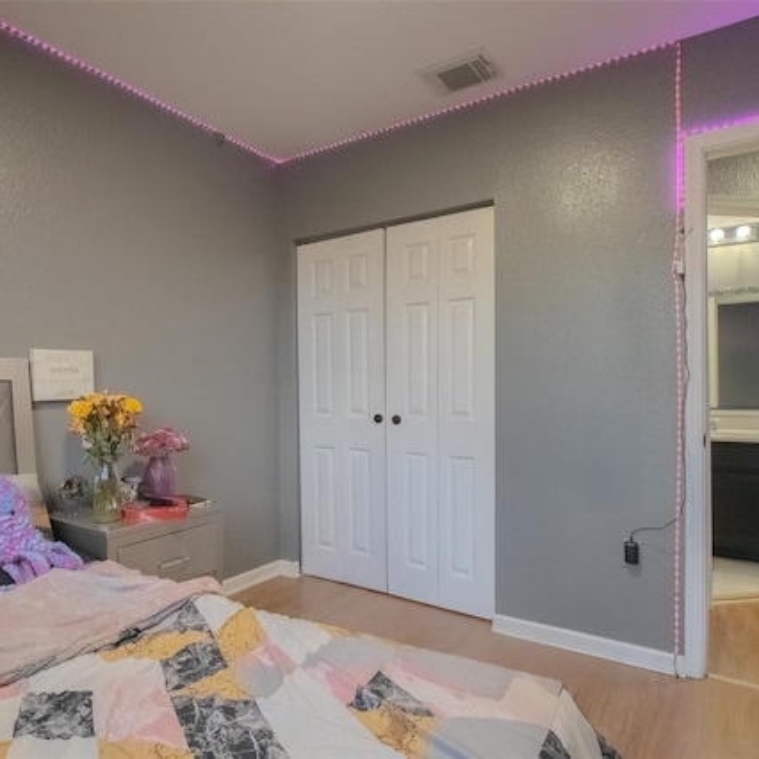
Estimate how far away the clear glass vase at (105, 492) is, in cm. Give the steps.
Edge pixels: (107, 462), (107, 522)
True size ≈ 23.2 cm
Size in pixels = 522 − 462 = 60 px
Focal length ≈ 570 px
Depth = focal length × true size ÷ size in pixels = 570 × 23.2 ÷ 60 = 220.4 cm
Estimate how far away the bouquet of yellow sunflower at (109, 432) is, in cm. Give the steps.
Edge pixels: (67, 409), (143, 409)
True size ≈ 29.1 cm
Size in pixels = 143 − 67 = 76 px
Depth = focal length × true size ÷ size in pixels = 570 × 29.1 ÷ 76 = 218.2 cm
